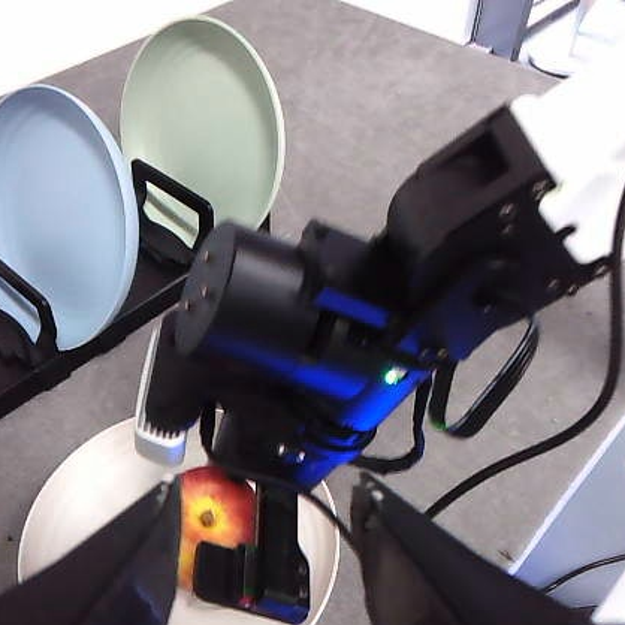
Getting the fingertips onto the apple near (214, 507) requires moving 3 cm to the left, 16 cm down and 24 cm forward.
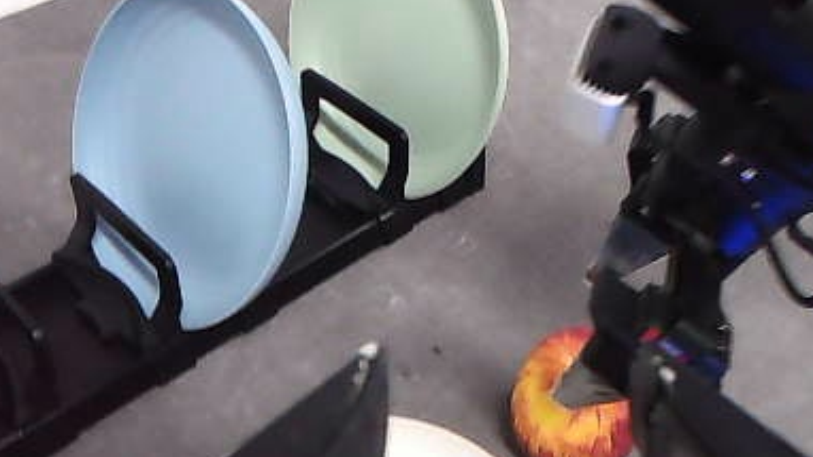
Getting the fingertips onto the apple near (573, 421) requires moving 3 cm to the right, 21 cm down and 29 cm forward.
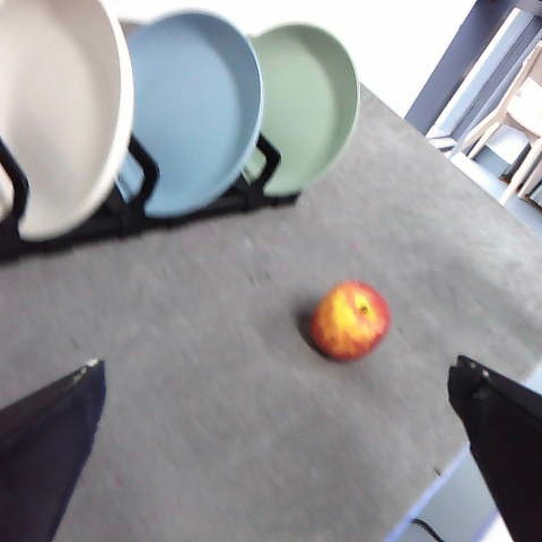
Getting the fingertips onto the white plate near (51, 108) requires moving 20 cm to the left, 5 cm up and 35 cm forward.
